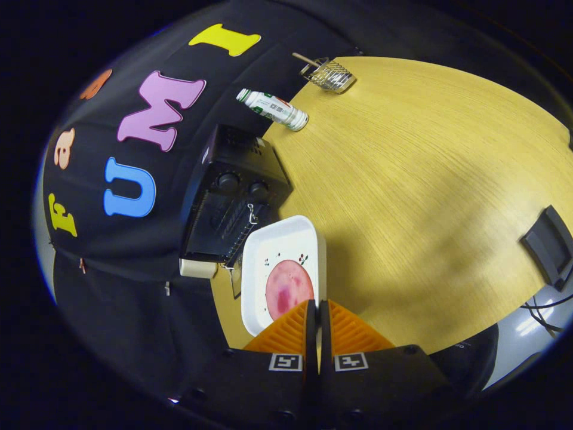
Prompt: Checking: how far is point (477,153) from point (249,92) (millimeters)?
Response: approximately 459 mm

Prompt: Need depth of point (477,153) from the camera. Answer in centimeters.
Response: approximately 13.7 cm

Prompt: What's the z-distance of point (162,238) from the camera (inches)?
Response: approximately 36.6 in

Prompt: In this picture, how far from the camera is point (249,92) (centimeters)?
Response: approximately 36.4 cm

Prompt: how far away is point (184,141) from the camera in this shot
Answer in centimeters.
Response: approximately 68.4 cm

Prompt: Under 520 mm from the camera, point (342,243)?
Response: yep

